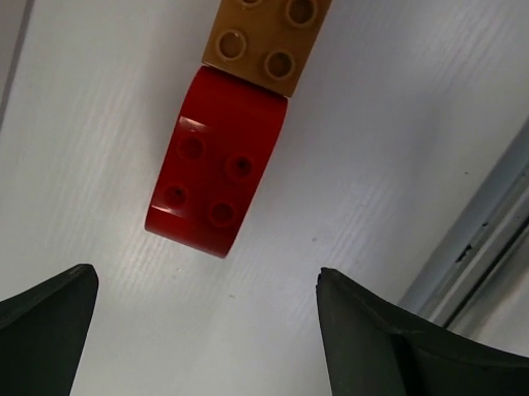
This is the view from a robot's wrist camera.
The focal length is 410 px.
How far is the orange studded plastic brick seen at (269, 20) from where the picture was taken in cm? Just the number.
12.1
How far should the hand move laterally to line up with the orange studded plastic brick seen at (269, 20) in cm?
right: 2.1
